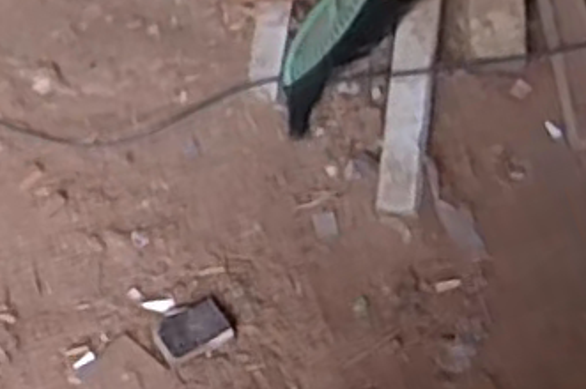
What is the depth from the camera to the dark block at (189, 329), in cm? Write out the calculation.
Opposite edges: (155, 346), (230, 313)
Physical size across the view ≈ 12.7 cm
Apparent size = √((230 - 155)² + (346 - 313)²) = 82 px
Focal length ≈ 1000 px
Distance = focal length × physical size / apparent size = 1000 × 12.7 / 82 = 154.9 cm
